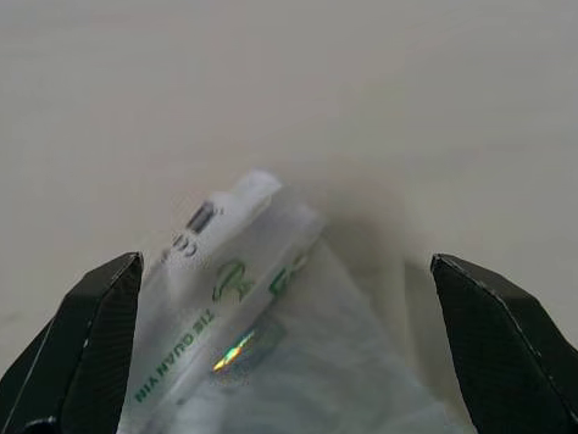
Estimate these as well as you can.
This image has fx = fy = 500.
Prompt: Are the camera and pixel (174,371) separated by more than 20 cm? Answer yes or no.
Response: No

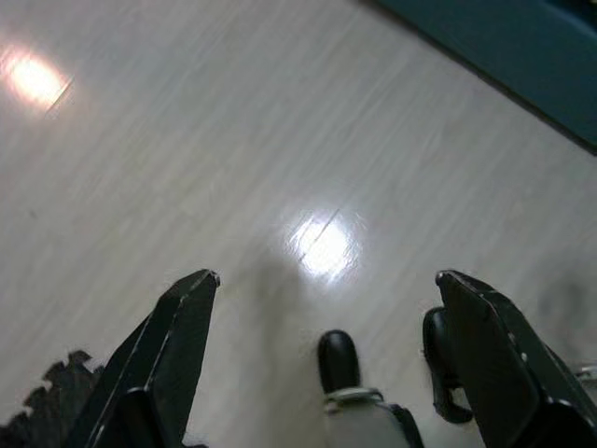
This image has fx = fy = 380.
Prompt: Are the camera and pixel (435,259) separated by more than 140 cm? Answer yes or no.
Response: No

